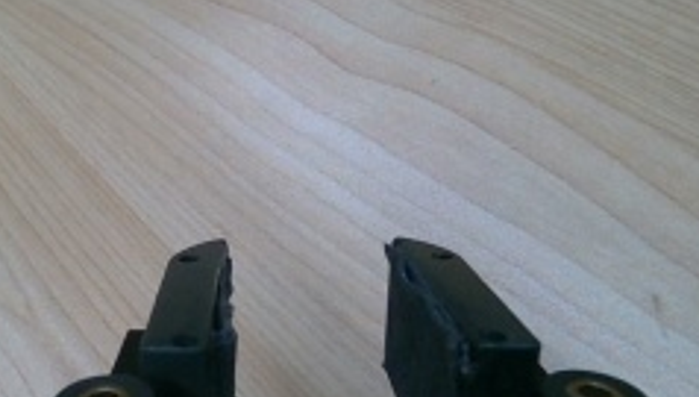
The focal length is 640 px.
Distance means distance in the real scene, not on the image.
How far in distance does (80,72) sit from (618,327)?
0.520ft

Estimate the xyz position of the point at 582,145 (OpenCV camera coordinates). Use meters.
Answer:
(0.056, -0.012, 0.168)

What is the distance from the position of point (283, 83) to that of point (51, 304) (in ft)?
0.283

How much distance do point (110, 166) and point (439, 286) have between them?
4.51 inches

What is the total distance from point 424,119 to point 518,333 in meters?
0.103

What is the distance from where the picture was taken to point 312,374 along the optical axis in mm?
140

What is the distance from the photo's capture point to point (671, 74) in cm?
17.8

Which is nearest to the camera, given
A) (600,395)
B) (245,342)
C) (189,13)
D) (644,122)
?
(600,395)

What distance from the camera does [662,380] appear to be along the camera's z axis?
0.457ft

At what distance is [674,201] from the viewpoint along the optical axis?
0.160 meters

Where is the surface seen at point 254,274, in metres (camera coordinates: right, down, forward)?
(-0.023, 0.019, 0.153)

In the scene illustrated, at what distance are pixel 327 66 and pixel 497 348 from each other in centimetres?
12.4

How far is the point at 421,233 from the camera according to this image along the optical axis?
0.157 metres

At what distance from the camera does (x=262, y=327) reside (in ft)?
0.479

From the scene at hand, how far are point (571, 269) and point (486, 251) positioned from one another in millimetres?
19

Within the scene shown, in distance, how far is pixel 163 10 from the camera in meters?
0.196

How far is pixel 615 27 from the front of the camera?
0.186 m

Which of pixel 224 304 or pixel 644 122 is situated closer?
pixel 224 304

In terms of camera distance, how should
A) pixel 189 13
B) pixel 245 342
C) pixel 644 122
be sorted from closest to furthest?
pixel 245 342 < pixel 644 122 < pixel 189 13

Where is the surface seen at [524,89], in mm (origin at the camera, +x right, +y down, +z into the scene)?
(44, -28, 177)

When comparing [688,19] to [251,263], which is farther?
[688,19]

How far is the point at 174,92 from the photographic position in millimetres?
180

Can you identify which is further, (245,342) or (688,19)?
(688,19)
